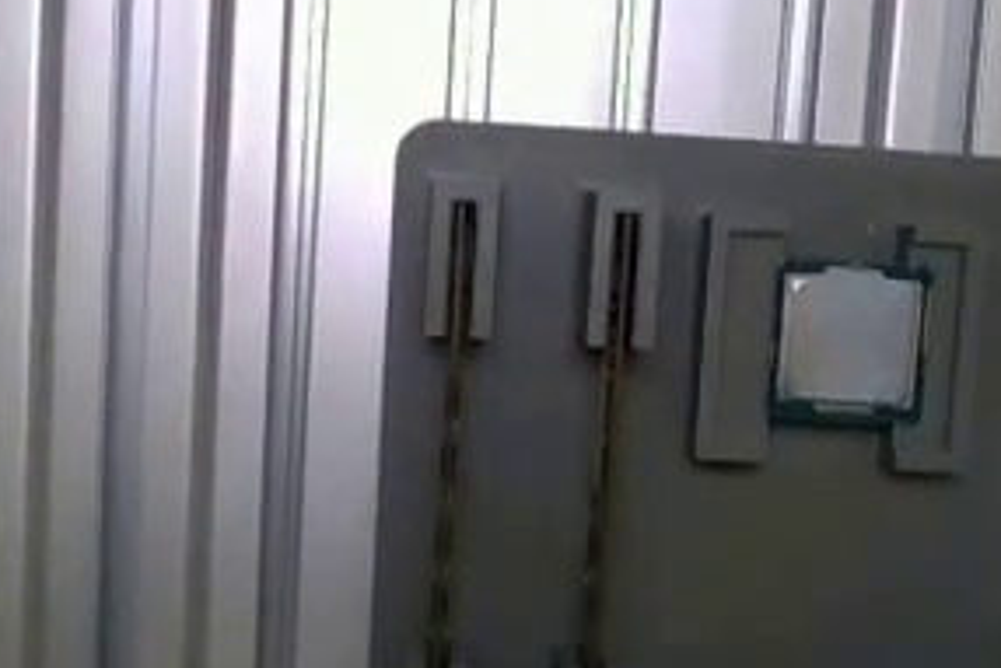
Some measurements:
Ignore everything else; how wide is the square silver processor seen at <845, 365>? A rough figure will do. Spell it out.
three centimetres
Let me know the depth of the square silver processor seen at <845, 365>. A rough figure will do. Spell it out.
thirty-two centimetres
